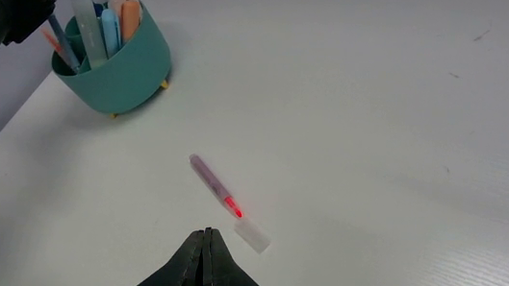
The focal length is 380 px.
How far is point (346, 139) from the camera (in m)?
0.370
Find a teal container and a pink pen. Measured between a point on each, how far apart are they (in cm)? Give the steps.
Teal container: pixel (114, 87), depth: about 48.5 cm
Pink pen: pixel (198, 164), depth: about 42.7 cm
Gap in the image plane: about 15.0 cm
Depth gap = 48.5 - 42.7 = 5.8 cm
Distance = sqrt(gap in the image plane^2 + depth gap^2) = sqrt(15.0^2 + 5.8^2) = 16.1 cm
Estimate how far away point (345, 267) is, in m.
0.310
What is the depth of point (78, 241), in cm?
45.1
